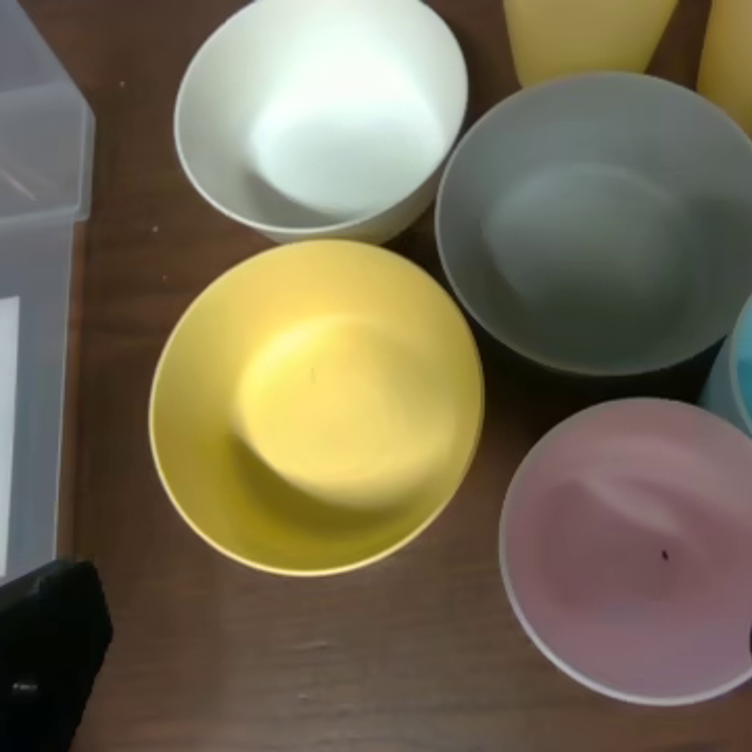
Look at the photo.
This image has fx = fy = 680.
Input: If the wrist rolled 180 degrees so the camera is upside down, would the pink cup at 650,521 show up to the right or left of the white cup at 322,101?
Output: left
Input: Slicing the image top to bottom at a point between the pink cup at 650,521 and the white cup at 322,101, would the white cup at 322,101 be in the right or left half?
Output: left
